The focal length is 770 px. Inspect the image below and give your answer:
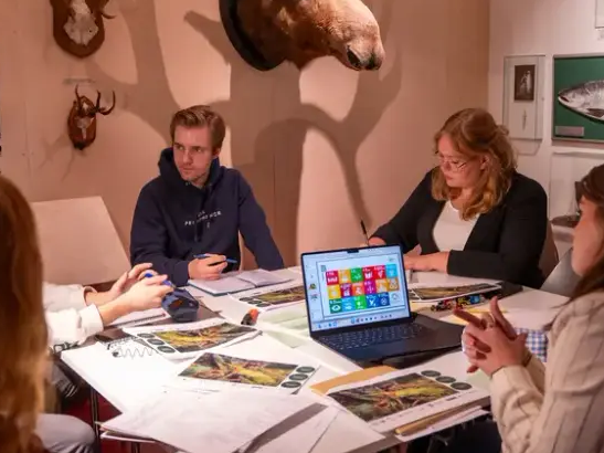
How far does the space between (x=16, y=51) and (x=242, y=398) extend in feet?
6.70

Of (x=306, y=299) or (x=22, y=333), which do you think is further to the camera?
(x=306, y=299)

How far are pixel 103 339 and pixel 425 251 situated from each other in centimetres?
136

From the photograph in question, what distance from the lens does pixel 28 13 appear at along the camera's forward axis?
10.1ft

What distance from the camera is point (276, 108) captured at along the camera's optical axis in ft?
12.3

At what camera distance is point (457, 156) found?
274 cm

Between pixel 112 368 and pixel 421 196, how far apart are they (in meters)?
1.59

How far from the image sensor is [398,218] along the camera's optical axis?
3054 mm

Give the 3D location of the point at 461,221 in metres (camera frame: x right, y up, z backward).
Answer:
(0.60, 0.02, -2.87)

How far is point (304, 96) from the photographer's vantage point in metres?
3.82

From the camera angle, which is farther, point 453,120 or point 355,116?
point 355,116

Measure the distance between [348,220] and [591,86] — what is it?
1.45 meters

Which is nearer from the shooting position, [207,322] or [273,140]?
[207,322]

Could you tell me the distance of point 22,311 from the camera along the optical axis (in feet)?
3.53

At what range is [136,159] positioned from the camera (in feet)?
11.2

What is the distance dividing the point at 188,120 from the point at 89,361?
1.15 metres

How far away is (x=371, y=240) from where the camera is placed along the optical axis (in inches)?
118

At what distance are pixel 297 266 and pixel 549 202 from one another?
5.77 feet

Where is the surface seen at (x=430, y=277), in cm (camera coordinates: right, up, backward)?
(44, -18, -264)

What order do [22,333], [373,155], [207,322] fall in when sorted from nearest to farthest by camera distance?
[22,333]
[207,322]
[373,155]

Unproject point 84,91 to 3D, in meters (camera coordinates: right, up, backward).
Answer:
(-0.91, 0.57, -3.24)

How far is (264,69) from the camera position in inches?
145

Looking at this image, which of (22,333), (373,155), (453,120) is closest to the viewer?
(22,333)
